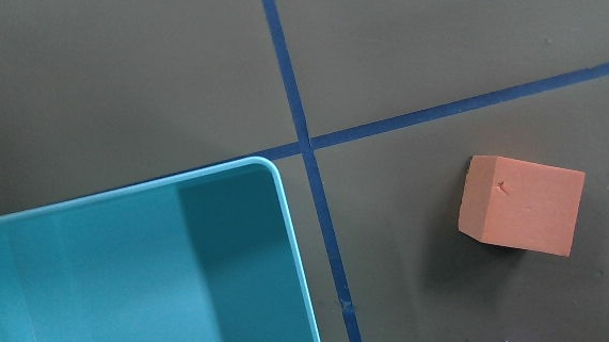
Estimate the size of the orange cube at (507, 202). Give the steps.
Physical size ≈ 8.0 cm
Endpoints: (463, 194), (576, 215)
Apparent size = √((576 − 463)² + (215 − 194)²) = 115 px
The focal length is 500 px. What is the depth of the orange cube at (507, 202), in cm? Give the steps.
Depth = focal length × physical size / apparent size = 500 × 8.0 / 115 = 34.8 cm
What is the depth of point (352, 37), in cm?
39.0
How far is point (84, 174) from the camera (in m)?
0.394
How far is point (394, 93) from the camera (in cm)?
39.3
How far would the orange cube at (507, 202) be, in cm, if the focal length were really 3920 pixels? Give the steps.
Depth = focal length × physical size / apparent size = 3920 × 8.0 / 115 = 272.7 cm
